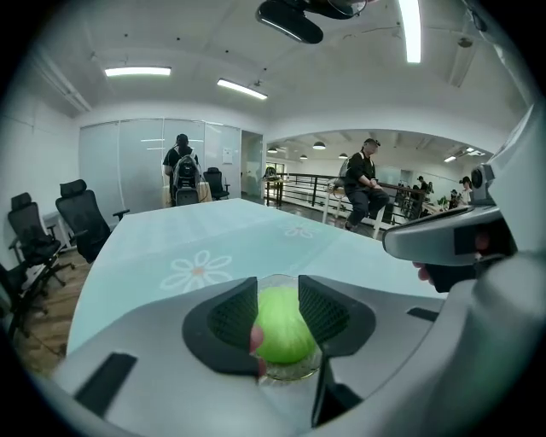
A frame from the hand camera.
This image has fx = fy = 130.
extra depth of point x=267, y=102 over point x=372, y=281: 3.01 m
more distant of point x=221, y=166 / point x=333, y=224: Point x=221, y=166
point x=333, y=224 → point x=182, y=274 length: 2.56 m
point x=365, y=200 z-depth: 1.43 m
proximity winner point x=204, y=178 vs point x=182, y=274: Point x=182, y=274
point x=204, y=178 distance from point x=221, y=166: 0.59 m
spatial distance point x=365, y=200 to point x=267, y=102: 4.03 m
